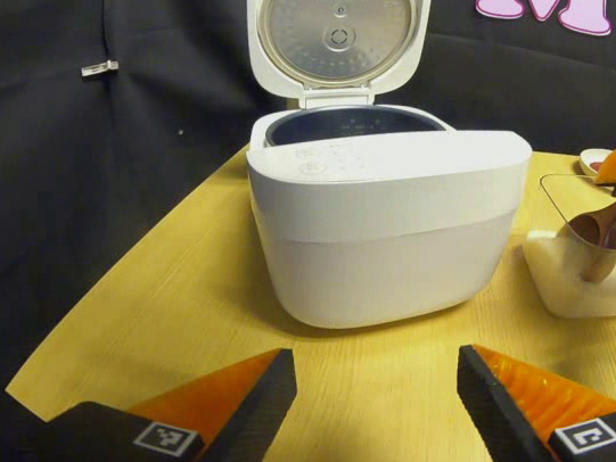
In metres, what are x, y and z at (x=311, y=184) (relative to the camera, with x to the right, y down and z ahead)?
(0.002, -0.031, 0.213)

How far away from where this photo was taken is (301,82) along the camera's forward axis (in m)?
0.442

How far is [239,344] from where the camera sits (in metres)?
0.329

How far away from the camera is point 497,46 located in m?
0.616

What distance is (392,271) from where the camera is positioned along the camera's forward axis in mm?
263

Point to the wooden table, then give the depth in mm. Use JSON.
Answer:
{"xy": [172, 307], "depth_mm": 373}

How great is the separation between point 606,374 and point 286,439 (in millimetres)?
286

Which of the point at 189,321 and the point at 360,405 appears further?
the point at 189,321

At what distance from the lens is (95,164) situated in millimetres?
789

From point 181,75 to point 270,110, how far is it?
253 millimetres

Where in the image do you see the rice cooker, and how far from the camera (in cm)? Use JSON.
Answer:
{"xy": [388, 228], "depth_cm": 23.3}

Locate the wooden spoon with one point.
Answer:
[605, 228]

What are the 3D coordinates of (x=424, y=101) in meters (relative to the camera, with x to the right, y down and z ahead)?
(0.257, -0.331, 0.742)

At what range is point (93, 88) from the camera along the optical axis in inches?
28.19

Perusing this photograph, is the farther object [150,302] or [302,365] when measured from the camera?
[150,302]

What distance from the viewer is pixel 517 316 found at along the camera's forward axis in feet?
1.036

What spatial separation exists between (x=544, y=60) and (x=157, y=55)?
3.043 feet

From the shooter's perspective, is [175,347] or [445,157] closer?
[445,157]

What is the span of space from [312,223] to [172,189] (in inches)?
32.63

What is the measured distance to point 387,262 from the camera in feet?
0.836
